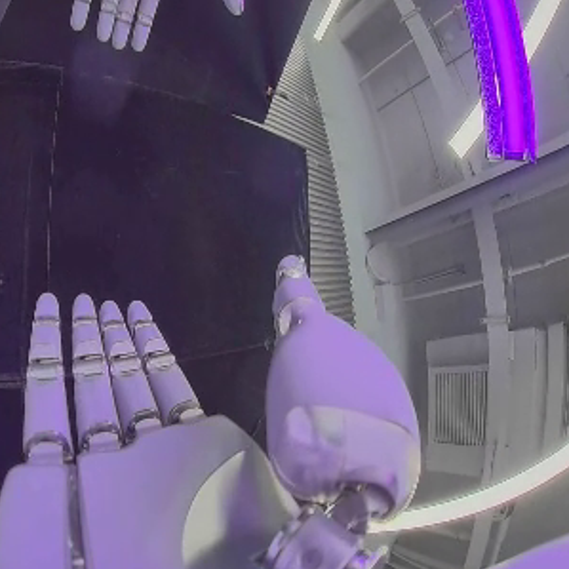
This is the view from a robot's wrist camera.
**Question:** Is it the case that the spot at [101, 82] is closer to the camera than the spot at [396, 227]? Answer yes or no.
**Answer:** Yes.

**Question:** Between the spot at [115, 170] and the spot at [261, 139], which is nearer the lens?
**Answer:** spot at [115, 170]

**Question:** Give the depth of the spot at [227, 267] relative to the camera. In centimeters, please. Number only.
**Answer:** 91.6

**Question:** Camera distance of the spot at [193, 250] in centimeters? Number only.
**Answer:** 82.4

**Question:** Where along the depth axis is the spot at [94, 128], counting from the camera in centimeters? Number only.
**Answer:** 59.7

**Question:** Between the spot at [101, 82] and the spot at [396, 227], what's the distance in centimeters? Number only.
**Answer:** 187.8

